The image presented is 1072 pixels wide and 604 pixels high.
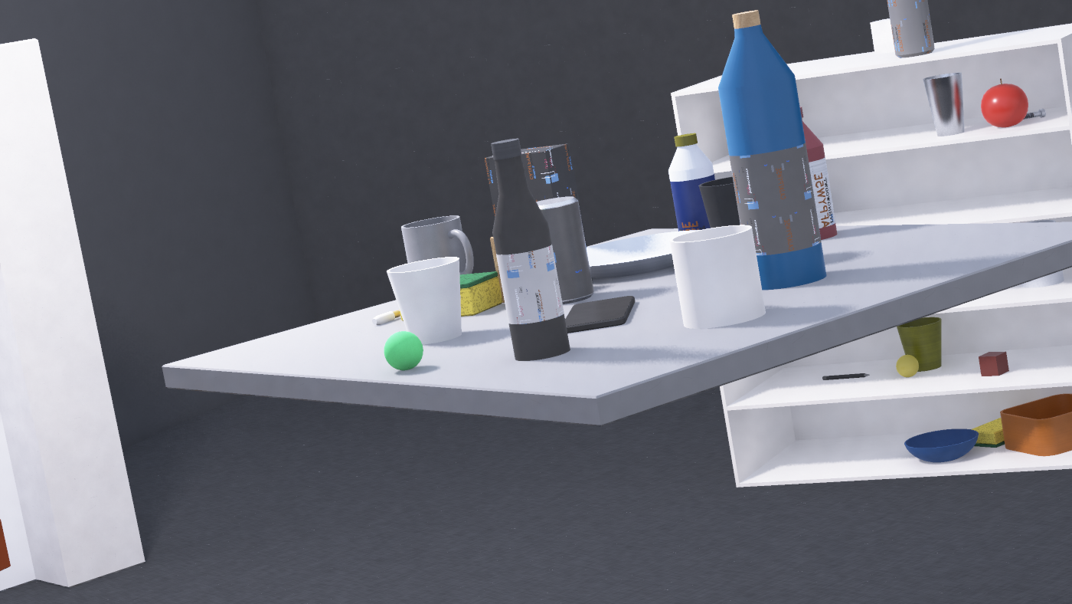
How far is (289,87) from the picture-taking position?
6.809m

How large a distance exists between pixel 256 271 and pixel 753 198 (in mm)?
4134

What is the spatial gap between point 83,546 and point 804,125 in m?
2.209

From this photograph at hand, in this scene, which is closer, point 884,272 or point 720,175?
point 884,272

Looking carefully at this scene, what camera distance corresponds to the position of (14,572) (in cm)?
477.2

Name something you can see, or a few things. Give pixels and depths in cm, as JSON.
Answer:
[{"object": "bottle", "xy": [769, 159], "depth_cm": 266.6}]

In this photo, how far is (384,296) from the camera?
681.8 cm

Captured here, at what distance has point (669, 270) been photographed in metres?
2.982

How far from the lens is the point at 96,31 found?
6.131 meters

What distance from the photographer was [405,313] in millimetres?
2744

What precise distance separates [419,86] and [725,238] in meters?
4.188

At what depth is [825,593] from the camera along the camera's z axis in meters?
3.760

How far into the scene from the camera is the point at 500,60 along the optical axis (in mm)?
6495

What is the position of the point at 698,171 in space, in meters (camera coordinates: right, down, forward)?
(0.217, -0.174, 3.170)

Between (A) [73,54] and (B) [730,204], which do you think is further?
(A) [73,54]

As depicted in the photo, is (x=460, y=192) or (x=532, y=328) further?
(x=460, y=192)

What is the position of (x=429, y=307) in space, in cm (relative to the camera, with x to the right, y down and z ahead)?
(-12.2, 0.7, 272.9)

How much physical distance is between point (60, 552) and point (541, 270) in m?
2.426
